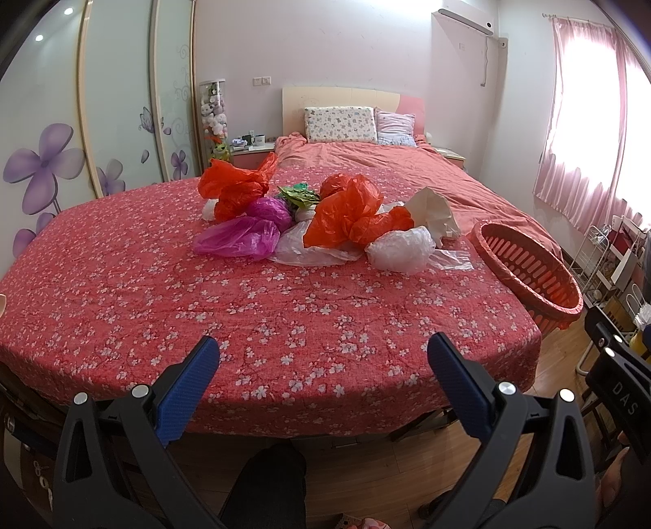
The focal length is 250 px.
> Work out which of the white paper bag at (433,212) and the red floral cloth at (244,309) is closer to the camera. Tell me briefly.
It's the red floral cloth.
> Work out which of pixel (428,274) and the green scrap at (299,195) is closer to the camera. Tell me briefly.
It's pixel (428,274).
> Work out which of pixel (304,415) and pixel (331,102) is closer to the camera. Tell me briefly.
It's pixel (304,415).
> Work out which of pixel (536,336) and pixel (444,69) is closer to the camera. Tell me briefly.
It's pixel (536,336).
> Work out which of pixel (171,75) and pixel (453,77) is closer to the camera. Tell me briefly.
It's pixel (171,75).
